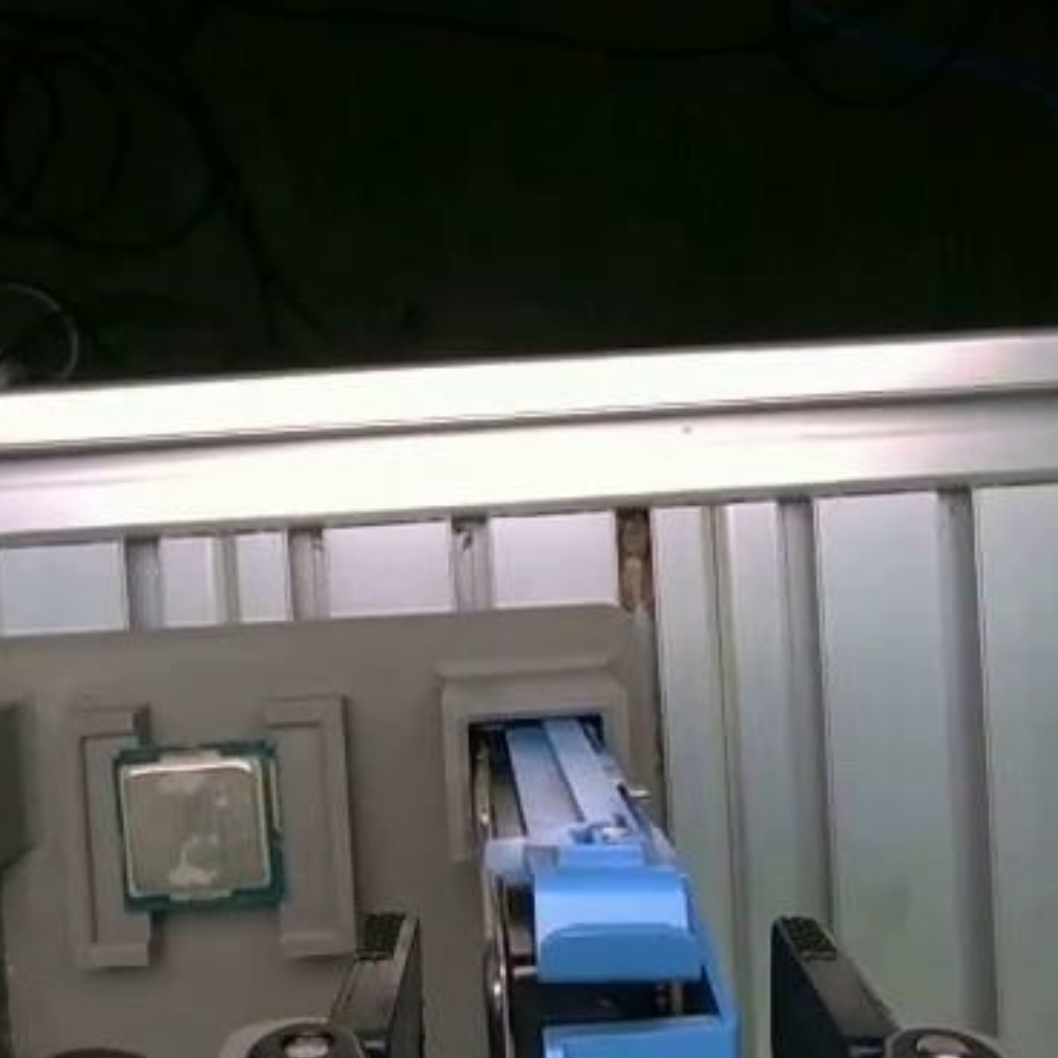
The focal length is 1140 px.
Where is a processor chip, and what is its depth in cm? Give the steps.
Pixel: (199, 806)
Edge pixels: (193, 747), (205, 908)
Size in the image = √((205 − 193)² + (908 − 747)²) = 161 px
Real size ≈ 3.7 cm
Distance from the camera = focal length × real size / size in the image = 1140 × 3.7 / 161 = 26.2 cm
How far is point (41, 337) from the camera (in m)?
1.11
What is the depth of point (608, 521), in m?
0.28
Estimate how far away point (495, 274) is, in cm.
112.2
